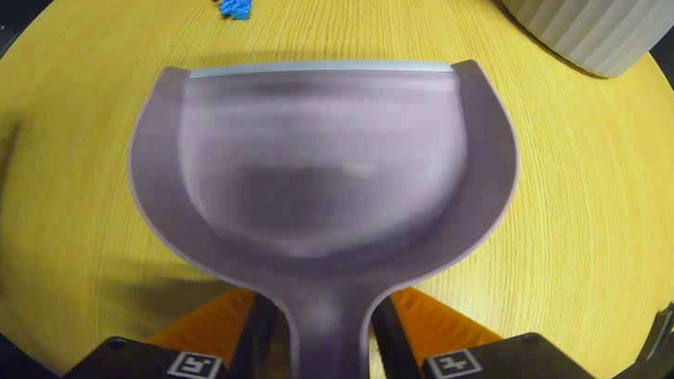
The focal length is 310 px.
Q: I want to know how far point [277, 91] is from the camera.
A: 6.3 inches
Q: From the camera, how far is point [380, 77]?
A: 6.3 inches
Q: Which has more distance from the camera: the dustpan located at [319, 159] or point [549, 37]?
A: point [549, 37]
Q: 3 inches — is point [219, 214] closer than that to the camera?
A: nope
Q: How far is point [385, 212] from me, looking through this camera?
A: 6.1 inches
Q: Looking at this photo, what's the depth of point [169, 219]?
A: 4.9 inches
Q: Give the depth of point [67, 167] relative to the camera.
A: 6.1 inches
